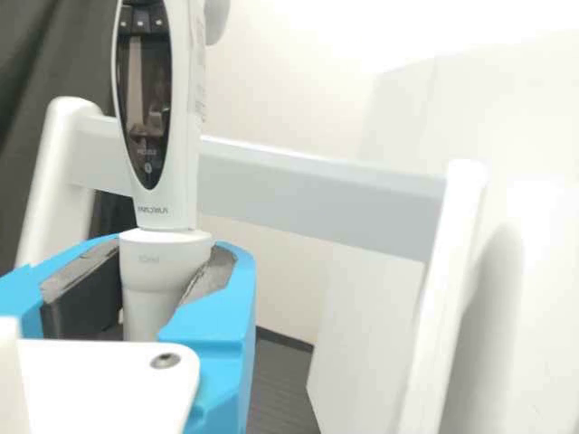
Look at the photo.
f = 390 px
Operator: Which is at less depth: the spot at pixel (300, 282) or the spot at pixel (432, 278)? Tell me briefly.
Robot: Should be the spot at pixel (432, 278).
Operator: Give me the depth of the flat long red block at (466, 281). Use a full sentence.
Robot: There isn't a flat long red block in this view.
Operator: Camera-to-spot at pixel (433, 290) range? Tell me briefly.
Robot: I'd say 22.2 cm.
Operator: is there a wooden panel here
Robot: no
